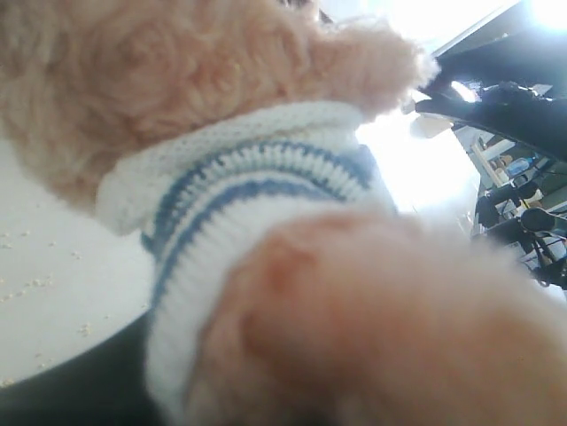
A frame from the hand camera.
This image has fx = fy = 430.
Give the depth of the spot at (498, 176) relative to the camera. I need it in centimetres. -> I'd say 239.7cm.
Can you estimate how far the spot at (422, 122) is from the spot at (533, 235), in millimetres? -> Just about 523mm.
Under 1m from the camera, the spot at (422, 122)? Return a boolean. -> false
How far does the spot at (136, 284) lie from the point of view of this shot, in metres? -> Approximately 0.280m.
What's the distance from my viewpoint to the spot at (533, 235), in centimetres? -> 103.8cm, roughly.
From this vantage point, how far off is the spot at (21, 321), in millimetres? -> About 218mm.
